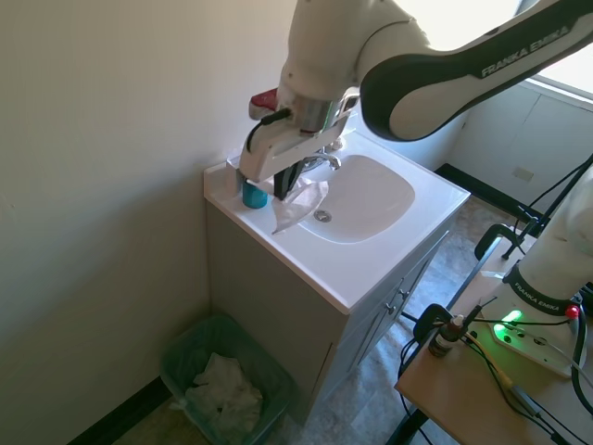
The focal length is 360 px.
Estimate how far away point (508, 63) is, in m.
0.356
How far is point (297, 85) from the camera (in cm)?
44.5
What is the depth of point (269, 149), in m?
0.473
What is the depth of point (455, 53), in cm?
35.9
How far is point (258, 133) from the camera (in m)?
0.458
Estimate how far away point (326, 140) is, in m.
0.586
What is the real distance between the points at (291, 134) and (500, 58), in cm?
25.1
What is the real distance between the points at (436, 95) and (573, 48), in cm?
14.1
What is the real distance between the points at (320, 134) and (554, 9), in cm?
30.6
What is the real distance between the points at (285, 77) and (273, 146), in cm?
8.6
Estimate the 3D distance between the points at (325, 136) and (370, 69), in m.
0.184
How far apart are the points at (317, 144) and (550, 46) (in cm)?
30.9
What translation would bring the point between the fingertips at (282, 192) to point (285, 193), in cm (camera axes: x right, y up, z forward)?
0.7, -0.3, -1.5
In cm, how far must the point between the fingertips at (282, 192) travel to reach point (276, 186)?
1.9
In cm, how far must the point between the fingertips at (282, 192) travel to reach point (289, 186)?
2.6
